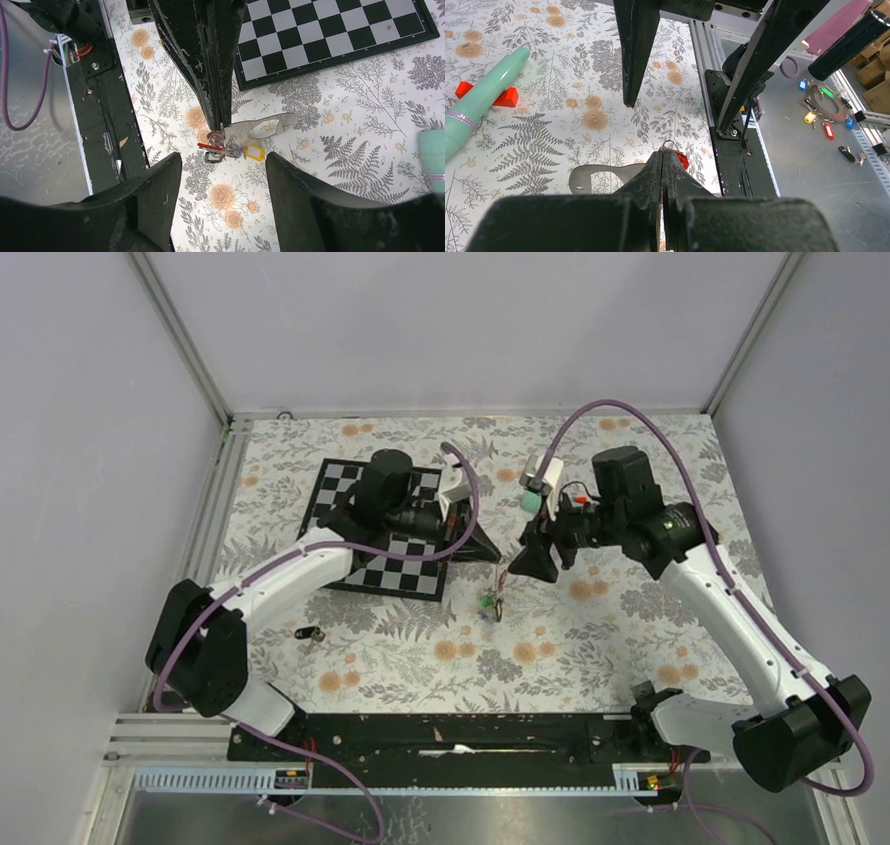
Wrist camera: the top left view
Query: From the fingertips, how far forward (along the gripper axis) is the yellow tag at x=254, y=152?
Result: 13.5 cm
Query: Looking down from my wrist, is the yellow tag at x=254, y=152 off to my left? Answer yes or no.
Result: No
